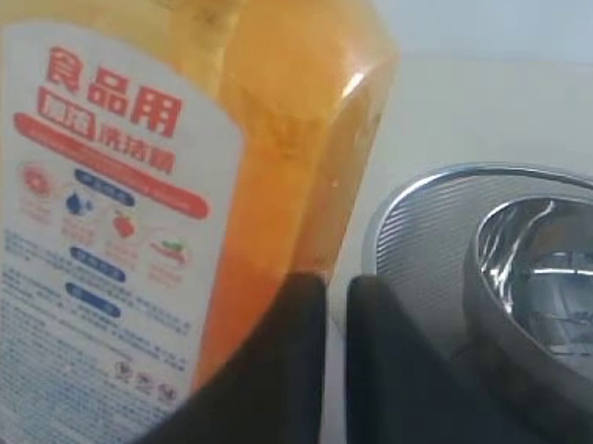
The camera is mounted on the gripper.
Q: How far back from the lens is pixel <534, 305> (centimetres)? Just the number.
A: 37.1
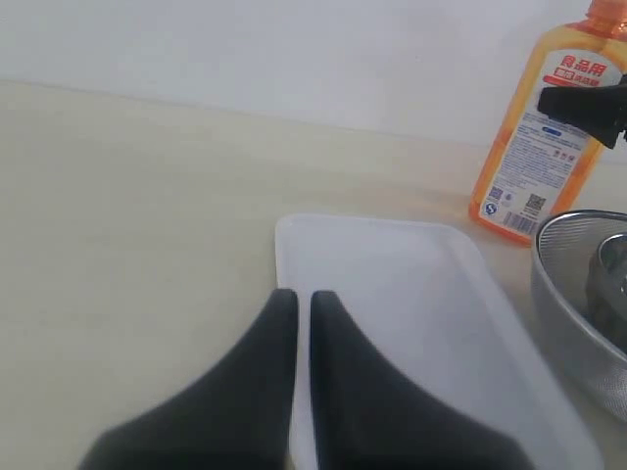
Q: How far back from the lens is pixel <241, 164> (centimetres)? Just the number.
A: 55.2
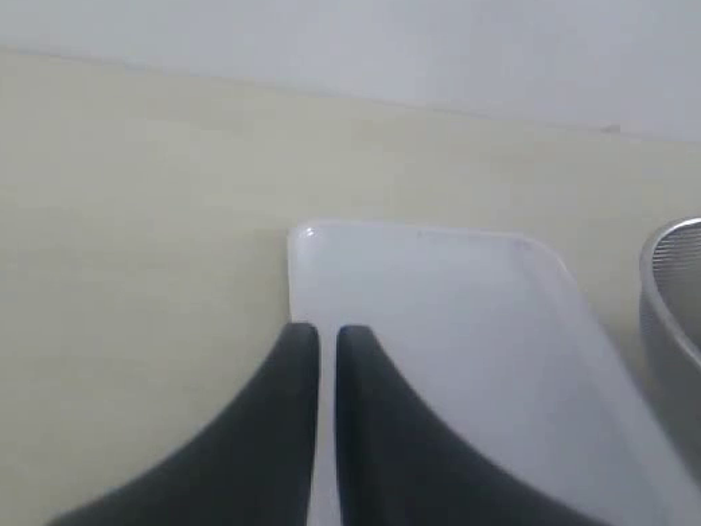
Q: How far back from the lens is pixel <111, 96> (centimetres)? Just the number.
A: 59.0
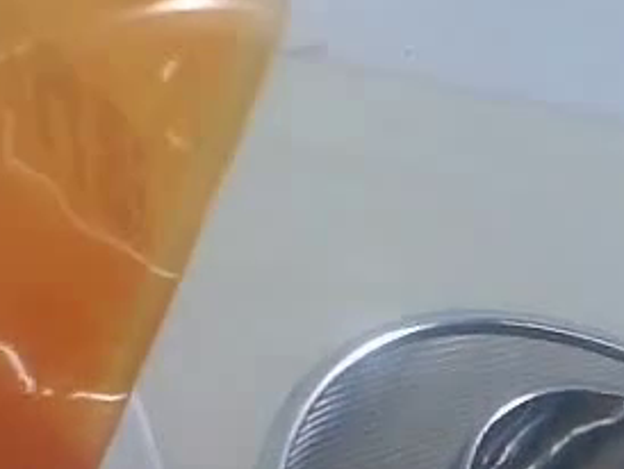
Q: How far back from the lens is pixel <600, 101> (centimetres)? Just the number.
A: 65.8
